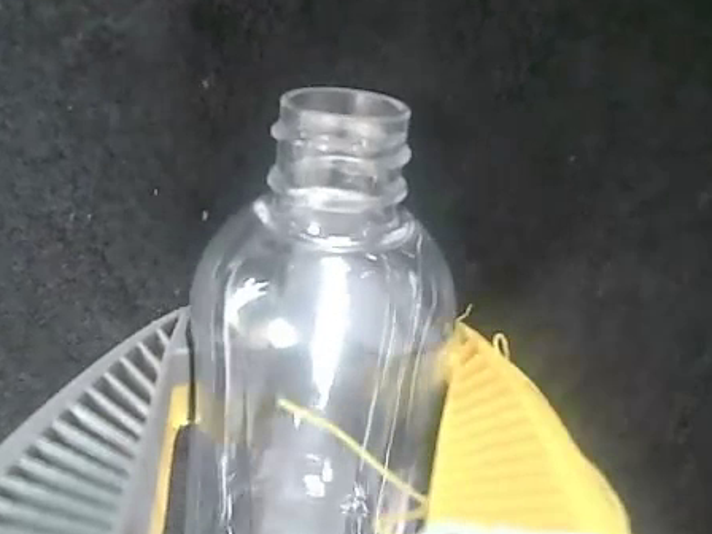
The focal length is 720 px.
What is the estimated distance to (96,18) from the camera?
0.12m

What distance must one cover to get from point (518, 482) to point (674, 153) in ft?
0.22

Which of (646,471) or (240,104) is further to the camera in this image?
(646,471)

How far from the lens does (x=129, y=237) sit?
13.2 cm

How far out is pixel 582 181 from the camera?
130mm

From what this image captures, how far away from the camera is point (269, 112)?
123 mm

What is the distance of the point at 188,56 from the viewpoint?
11.8 centimetres

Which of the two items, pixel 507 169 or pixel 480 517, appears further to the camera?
pixel 507 169

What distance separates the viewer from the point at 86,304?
13.7 cm

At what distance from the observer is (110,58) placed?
0.12m

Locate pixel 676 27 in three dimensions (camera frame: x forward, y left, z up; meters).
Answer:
(0.120, -0.051, 0.038)

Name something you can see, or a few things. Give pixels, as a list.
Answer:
- clear uncapped bottle (320, 367)

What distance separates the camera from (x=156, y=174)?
0.13 meters

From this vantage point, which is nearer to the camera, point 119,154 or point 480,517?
point 480,517

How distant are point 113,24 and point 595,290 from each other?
9.8 centimetres

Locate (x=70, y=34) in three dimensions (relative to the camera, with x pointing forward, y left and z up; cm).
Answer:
(11.6, 4.7, 3.9)

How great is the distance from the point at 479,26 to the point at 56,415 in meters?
0.09

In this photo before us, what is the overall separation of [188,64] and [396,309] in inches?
2.12
